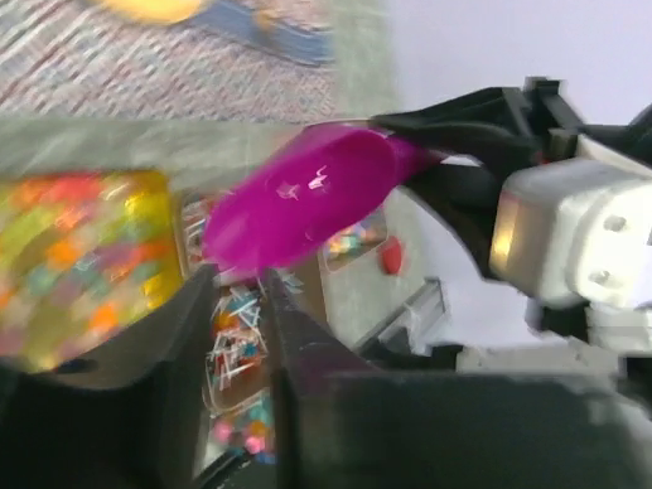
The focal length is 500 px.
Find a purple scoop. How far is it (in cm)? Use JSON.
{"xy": [337, 170], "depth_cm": 26.2}
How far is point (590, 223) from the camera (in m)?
0.15
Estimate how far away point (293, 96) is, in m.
0.61
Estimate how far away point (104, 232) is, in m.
0.38
